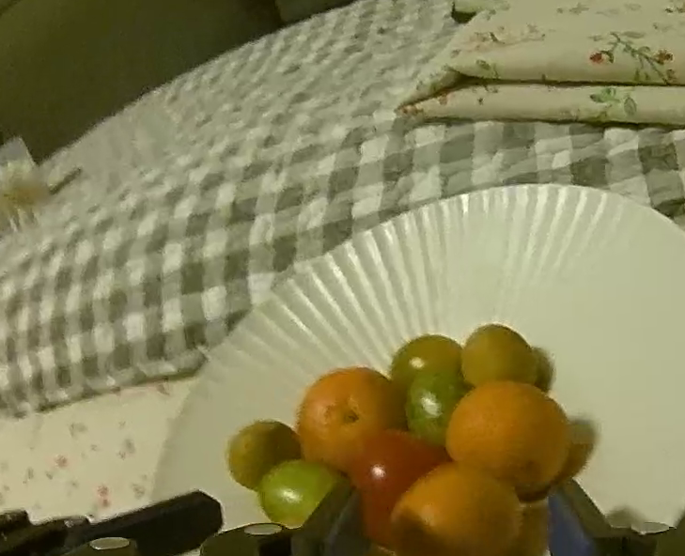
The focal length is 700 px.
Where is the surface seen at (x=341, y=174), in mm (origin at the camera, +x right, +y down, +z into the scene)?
(-1, -53, 357)

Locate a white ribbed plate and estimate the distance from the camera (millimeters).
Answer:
[549,264], 258 millimeters

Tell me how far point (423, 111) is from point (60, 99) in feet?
2.722

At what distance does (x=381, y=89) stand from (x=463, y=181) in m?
0.133

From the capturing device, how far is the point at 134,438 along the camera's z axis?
36.2 cm

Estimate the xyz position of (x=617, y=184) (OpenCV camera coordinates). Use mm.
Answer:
(109, -39, 265)

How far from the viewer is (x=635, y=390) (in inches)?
7.74

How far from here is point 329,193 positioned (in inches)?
13.87

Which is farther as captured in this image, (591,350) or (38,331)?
(38,331)

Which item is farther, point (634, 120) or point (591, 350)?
point (634, 120)

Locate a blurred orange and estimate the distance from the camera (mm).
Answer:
(459, 521), 167 mm

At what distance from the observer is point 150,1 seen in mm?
869

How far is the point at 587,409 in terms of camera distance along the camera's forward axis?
21.3 cm

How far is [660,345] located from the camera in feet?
0.644

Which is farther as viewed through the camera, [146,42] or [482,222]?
[146,42]

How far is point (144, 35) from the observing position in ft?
2.915

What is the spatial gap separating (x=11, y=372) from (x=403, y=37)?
390 mm

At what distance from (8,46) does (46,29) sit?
0.107 meters

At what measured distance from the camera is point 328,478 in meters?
0.219
